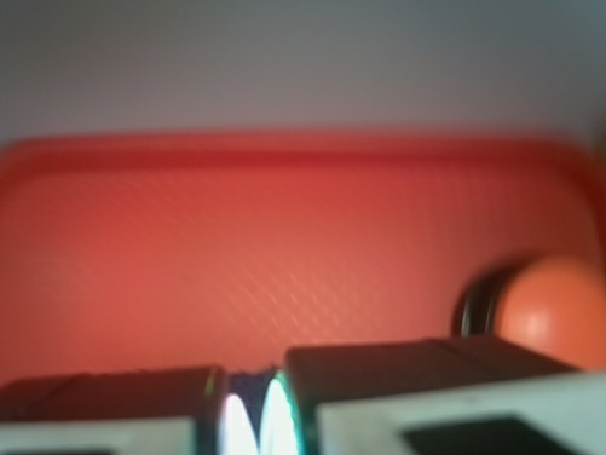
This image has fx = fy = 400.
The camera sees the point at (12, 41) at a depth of 18 cm.
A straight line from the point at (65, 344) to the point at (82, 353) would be 1 cm long.
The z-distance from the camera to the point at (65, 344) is 21 cm.
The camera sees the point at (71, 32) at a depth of 18 cm.
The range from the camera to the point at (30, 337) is 21 cm.
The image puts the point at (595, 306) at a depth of 21 cm.
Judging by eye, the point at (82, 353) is 21 cm from the camera.
